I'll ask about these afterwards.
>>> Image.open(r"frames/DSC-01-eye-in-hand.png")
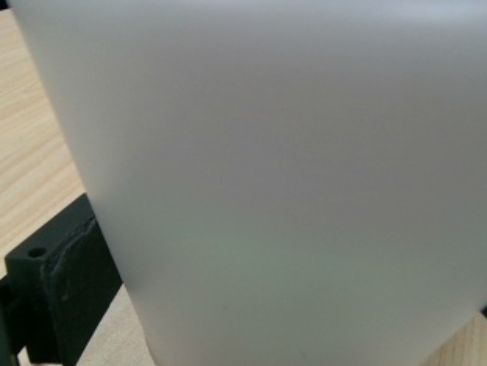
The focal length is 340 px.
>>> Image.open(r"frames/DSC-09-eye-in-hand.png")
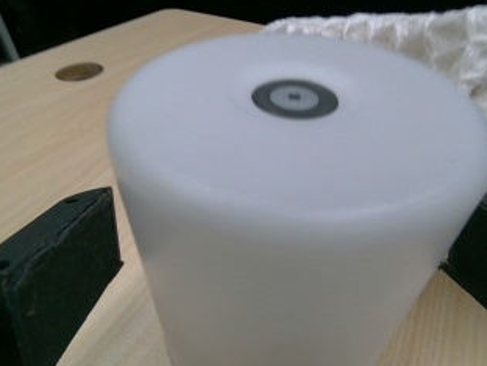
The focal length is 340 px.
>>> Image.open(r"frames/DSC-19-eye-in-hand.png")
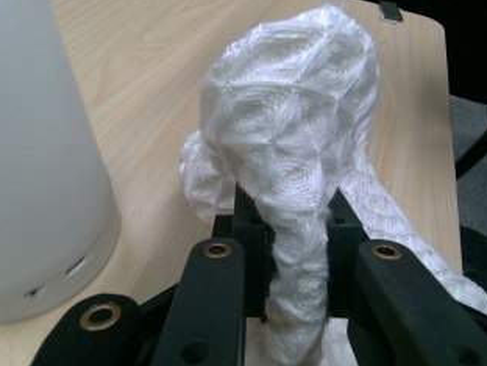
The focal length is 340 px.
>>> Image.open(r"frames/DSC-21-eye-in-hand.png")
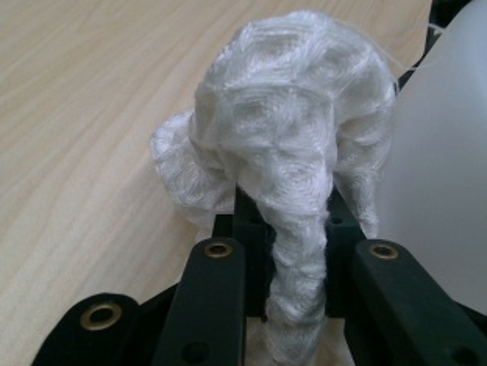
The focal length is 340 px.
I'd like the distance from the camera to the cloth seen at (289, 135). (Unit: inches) Approximately 3.0 inches.
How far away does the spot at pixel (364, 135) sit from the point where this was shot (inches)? Estimated at 3.4 inches.
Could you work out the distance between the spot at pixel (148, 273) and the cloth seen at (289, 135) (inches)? It's about 4.1 inches.
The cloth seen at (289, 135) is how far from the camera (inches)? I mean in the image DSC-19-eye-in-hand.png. It's 3.0 inches away.
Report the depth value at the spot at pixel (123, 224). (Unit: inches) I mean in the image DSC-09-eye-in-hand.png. The depth is 8.1 inches.
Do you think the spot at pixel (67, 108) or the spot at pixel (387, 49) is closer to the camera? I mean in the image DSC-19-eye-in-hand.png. The spot at pixel (67, 108), by the look of it.
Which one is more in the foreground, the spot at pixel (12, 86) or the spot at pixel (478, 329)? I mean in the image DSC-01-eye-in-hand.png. That's the spot at pixel (478, 329).
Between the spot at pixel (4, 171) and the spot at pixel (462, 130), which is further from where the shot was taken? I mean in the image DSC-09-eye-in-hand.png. Farther: the spot at pixel (4, 171)
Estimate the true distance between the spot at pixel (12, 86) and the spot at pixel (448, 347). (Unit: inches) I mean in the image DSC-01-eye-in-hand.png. I'd say 12.0 inches.
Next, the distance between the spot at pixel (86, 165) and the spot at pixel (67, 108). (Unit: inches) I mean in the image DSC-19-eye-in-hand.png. Best guess: 1.0 inches.
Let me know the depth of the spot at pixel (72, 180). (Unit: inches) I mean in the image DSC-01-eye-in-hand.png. That's 7.1 inches.
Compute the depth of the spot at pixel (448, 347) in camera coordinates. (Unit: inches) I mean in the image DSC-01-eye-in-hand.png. Depth: 4.8 inches.
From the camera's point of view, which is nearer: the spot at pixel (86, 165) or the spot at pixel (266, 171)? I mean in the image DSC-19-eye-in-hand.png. The spot at pixel (266, 171), it seems.
